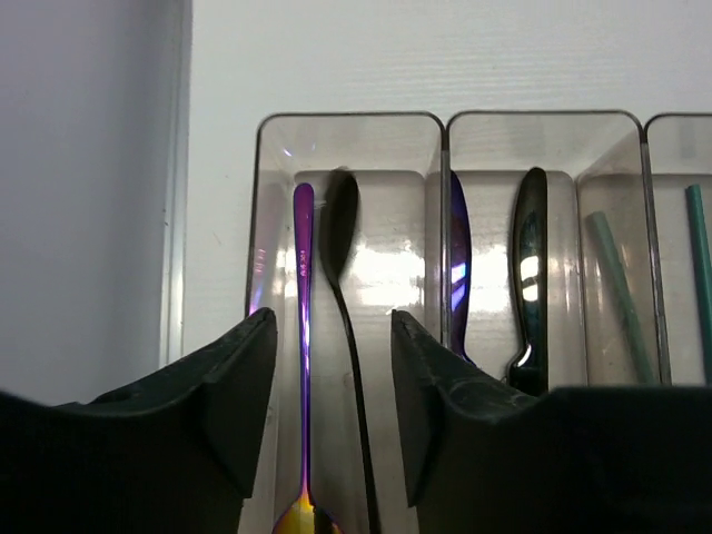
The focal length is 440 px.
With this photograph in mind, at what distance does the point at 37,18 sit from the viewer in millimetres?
192

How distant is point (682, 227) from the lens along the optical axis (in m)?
0.23

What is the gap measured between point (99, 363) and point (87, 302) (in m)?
0.03

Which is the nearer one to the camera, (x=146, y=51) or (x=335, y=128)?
(x=335, y=128)

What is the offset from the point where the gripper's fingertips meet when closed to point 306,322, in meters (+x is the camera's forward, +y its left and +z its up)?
(0.078, 0.016, -0.010)

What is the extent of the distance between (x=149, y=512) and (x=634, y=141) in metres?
0.21

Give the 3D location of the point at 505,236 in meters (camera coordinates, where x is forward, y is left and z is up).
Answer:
(0.230, -0.083, 0.018)

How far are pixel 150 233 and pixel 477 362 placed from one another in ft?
0.66

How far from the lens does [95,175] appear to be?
0.22 m

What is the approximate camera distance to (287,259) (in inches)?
9.25

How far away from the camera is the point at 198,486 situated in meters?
0.08

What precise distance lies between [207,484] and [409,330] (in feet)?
0.20

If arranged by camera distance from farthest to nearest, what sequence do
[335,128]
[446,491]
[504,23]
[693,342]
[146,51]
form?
[146,51], [504,23], [693,342], [335,128], [446,491]

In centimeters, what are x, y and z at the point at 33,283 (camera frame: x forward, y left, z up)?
(18.1, 13.1, -0.5)

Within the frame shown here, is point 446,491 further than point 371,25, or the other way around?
point 371,25

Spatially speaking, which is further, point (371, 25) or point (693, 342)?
point (371, 25)

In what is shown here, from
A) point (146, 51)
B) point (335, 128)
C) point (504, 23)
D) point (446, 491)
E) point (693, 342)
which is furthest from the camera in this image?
point (146, 51)

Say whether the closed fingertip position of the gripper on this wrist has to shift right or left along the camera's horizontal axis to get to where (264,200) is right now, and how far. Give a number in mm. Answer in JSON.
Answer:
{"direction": "left", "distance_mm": 32}

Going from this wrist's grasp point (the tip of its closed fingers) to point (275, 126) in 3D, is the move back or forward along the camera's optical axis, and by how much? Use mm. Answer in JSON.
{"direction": "forward", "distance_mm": 39}

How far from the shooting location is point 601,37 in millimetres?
247

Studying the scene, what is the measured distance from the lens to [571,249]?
226 mm

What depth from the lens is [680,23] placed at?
244mm

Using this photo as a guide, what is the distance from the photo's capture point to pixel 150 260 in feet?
0.85

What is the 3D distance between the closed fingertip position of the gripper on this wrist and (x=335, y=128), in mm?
92

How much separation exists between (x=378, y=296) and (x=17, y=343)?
15.9cm

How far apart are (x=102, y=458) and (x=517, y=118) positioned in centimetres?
18.6

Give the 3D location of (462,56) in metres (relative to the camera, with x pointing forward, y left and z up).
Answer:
(0.251, -0.066, 0.124)
